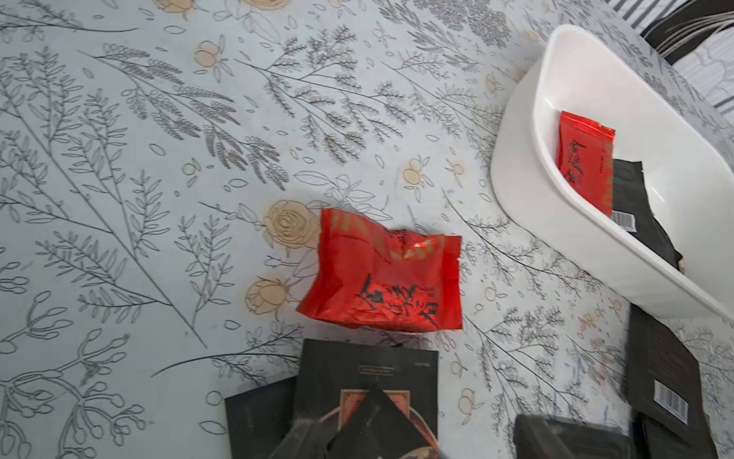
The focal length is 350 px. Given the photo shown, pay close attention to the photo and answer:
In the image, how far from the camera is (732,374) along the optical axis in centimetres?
31.0

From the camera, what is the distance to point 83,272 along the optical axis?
173 mm

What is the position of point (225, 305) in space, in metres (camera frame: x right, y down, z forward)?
(-0.068, 0.035, 0.186)

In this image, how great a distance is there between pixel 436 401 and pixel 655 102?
31.3cm

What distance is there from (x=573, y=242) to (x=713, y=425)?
22.1cm

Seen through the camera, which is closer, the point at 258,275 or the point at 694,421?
the point at 258,275

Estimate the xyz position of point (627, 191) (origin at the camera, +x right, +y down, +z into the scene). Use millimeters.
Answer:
(244, -34, 305)

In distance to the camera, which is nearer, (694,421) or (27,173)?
(27,173)

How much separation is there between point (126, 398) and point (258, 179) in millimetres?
112

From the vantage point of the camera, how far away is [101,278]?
0.174 meters

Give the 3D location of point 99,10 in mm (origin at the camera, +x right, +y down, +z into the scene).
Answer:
(-142, -110, 213)

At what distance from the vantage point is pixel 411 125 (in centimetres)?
26.4

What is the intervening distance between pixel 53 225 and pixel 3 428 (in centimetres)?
7.5

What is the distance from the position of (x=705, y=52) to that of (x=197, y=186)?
2.155ft

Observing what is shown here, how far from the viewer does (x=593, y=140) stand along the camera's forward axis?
1.000 ft

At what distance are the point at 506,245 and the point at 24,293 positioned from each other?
0.263 metres

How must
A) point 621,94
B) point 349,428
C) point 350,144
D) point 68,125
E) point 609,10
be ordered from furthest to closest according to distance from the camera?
point 609,10
point 621,94
point 350,144
point 68,125
point 349,428

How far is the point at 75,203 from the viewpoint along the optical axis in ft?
0.592

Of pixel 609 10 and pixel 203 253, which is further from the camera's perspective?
pixel 609 10

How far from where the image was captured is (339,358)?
177mm

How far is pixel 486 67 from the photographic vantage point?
316 mm

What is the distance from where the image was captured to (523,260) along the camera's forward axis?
0.858 ft

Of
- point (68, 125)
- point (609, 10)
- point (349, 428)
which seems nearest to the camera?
point (349, 428)
